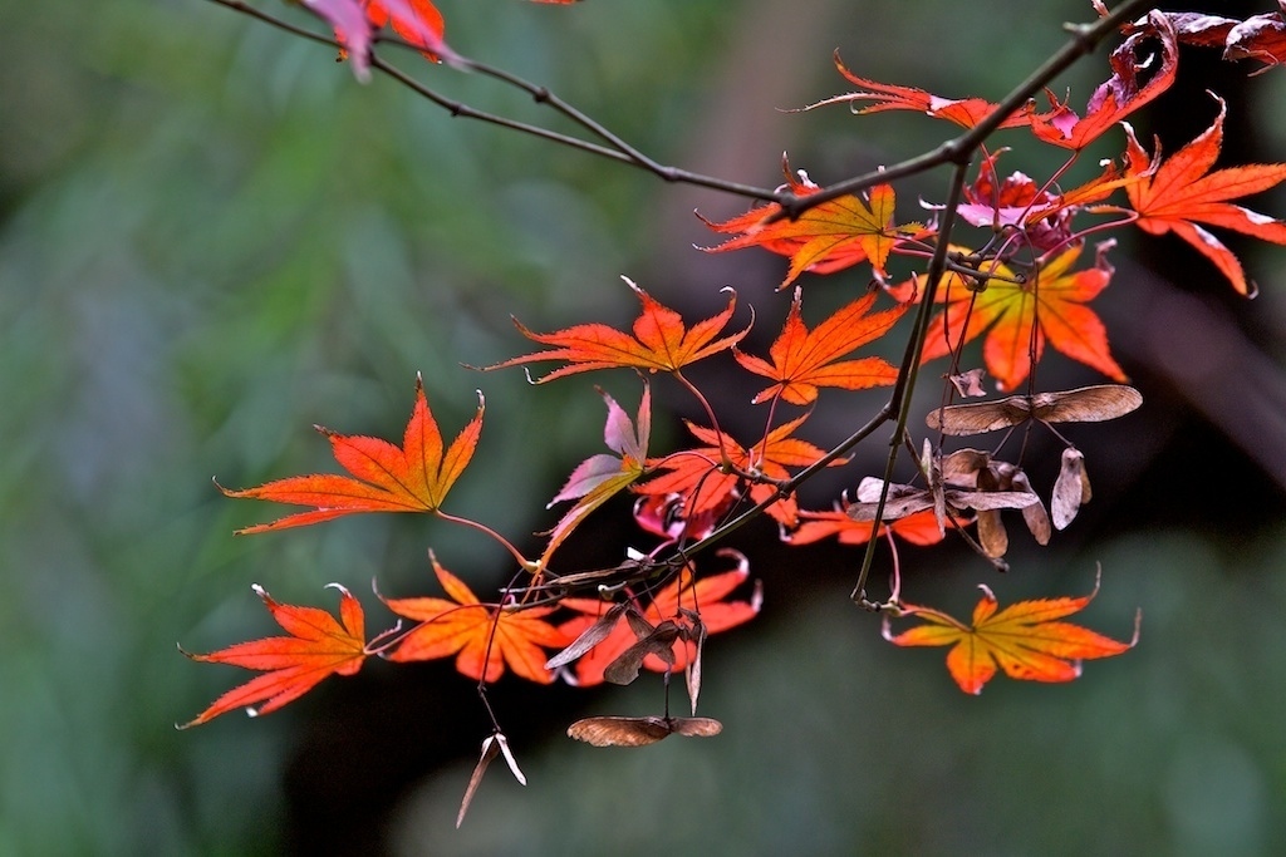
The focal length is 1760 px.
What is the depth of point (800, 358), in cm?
31.9
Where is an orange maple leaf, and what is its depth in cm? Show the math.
Location: (376, 472)
Endpoints: (236, 531), (481, 431)
Span in pixels = sqrt((481 - 236)**2 + (531 - 431)**2) = 265 px
Physical span ~ 4.7 cm
Distance = focal length * physical span / span in pixels = 1760 * 4.7 / 265 = 31.2 cm
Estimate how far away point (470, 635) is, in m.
0.353
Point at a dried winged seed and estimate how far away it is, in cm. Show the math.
Location: (1037, 410)
Endpoints: (924, 420), (1140, 397)
Span in pixels = sqrt((1140 - 924)**2 + (420 - 397)**2) = 217 px
Physical span ~ 3.8 cm
Distance = focal length * physical span / span in pixels = 1760 * 3.8 / 217 = 30.8 cm
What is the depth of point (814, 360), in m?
0.319
